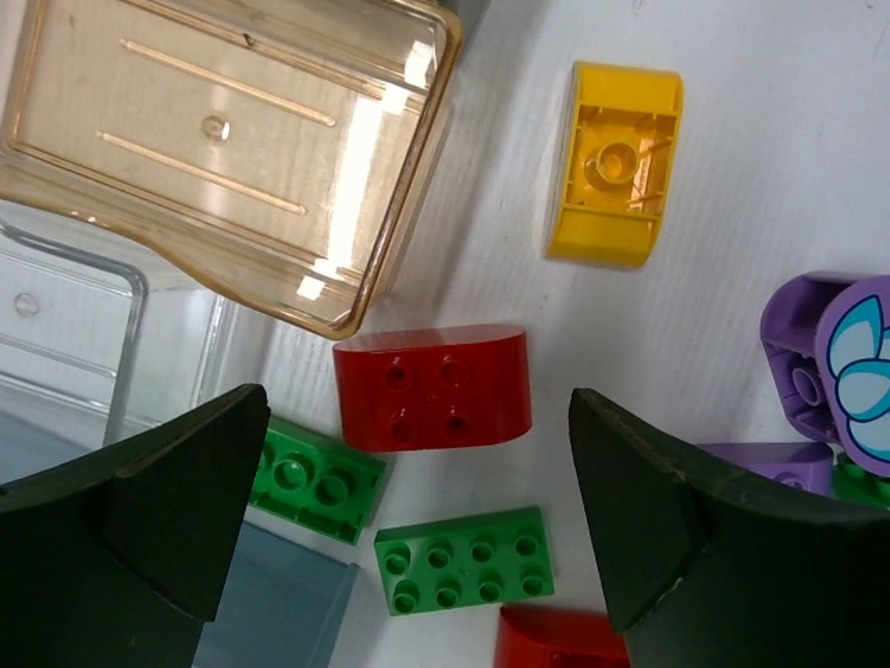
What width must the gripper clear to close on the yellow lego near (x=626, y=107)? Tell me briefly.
roughly 3.1cm

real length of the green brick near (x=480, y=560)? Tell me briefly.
It comes to about 6.1cm.

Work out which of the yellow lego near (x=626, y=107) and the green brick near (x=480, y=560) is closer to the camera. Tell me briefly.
The yellow lego is closer.

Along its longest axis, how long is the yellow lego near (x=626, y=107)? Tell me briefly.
Roughly 5.8cm at its longest.

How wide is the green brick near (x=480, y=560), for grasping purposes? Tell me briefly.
It's about 3.2cm across.

